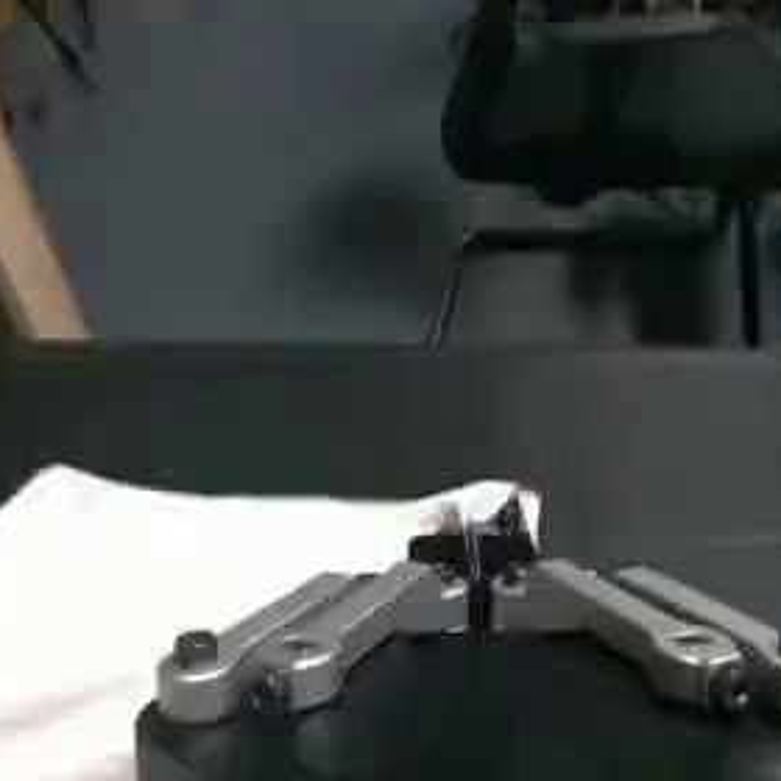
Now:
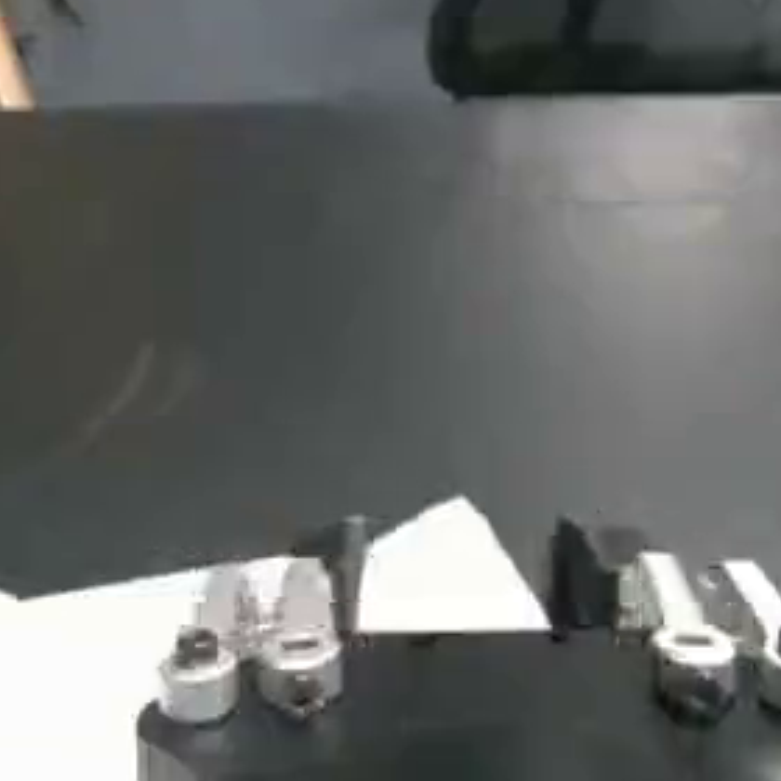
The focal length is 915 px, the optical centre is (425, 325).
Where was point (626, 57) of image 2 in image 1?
[650, 148]
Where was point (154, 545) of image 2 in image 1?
out of view
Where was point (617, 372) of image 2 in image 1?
out of view
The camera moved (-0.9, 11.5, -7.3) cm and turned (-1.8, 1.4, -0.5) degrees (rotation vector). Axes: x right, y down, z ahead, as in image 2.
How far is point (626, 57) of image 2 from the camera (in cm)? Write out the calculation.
Same point in image 1: (650, 148)
Lens distortion: small
Without the rotation = (650, 148) rotated by (1.8, -1.4, 0.5) degrees = (629, 121)
Parallax in y = 121 - 57 = 64 px
Pixels from centre = 121 - 325 = -204 px
Depth = (focal length × move down - pixels from centre × move ahead) / parallax = (915 × 11.5 - (-204) × (-7.3)) / 64 = (10522.5 - 1489.2) / 64 = 9033.3 / 64 = 141.1 cm
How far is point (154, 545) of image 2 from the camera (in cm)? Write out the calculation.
Same point in image 1: out of view, so can't triangulate
Estimated depth ≈ 23.6 cm
